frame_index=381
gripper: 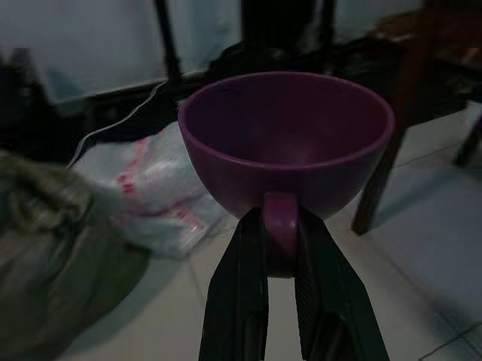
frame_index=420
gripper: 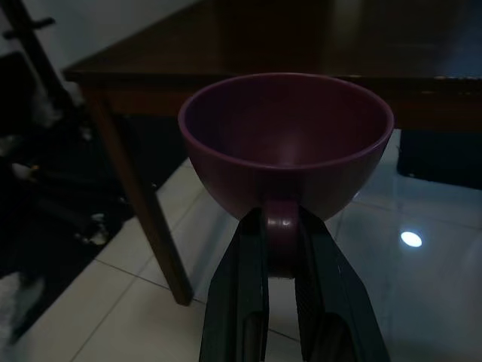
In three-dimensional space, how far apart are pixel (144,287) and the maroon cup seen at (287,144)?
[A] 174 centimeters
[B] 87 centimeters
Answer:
B
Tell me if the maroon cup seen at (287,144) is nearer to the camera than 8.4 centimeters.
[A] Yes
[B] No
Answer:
B
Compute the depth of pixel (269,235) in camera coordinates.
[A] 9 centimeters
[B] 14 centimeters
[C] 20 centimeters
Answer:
A
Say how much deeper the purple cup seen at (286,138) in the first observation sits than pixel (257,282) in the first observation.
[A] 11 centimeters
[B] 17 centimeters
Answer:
A
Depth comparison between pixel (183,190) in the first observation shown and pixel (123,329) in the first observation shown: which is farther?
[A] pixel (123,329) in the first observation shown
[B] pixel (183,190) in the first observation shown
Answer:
B
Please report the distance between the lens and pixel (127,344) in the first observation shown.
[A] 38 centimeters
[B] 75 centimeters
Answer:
B
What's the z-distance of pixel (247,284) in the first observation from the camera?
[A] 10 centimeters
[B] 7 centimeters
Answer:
B
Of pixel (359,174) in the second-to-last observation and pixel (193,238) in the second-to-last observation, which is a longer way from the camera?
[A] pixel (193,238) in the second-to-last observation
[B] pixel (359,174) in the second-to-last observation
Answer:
A
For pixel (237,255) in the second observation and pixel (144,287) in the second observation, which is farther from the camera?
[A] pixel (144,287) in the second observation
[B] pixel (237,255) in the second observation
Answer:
A
